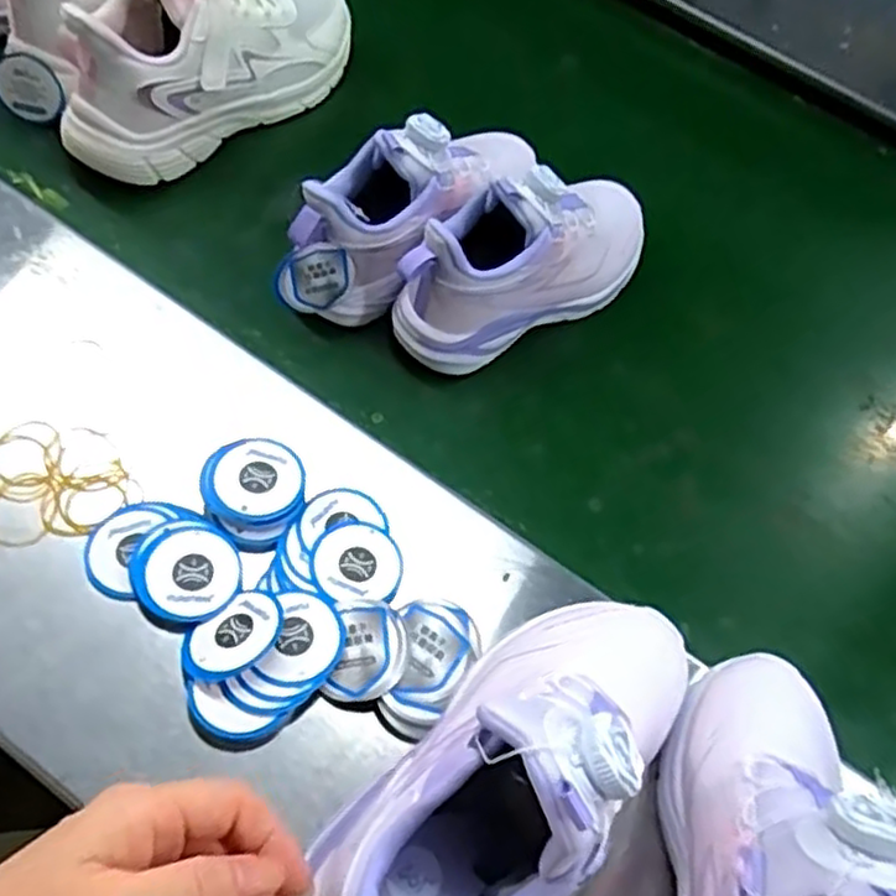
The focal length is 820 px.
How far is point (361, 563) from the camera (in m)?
0.438
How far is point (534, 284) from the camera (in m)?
0.519
